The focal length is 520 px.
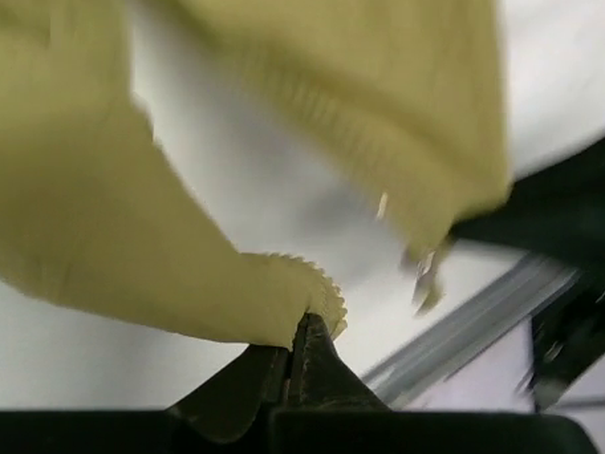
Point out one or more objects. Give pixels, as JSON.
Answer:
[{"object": "zipper teeth", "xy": [325, 292]}]

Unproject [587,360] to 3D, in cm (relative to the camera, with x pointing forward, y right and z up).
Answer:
(47.1, 26.7, -12.5)

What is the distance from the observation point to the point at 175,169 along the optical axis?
9.42 inches

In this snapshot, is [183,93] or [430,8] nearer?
[430,8]

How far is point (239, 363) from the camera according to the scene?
102 millimetres

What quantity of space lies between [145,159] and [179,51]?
0.159ft

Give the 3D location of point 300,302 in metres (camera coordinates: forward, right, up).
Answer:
(0.139, 0.000, -0.020)

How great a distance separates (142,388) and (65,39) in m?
0.160

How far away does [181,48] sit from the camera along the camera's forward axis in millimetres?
227

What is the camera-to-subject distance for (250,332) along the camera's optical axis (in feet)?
0.421

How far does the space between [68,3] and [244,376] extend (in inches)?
6.60

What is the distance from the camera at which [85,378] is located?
0.787ft

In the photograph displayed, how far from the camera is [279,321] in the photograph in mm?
128

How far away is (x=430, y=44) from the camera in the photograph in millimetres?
165

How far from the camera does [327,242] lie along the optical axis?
0.292 meters

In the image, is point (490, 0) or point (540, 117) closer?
point (490, 0)

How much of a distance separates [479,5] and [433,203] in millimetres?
61

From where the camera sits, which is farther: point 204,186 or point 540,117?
point 540,117
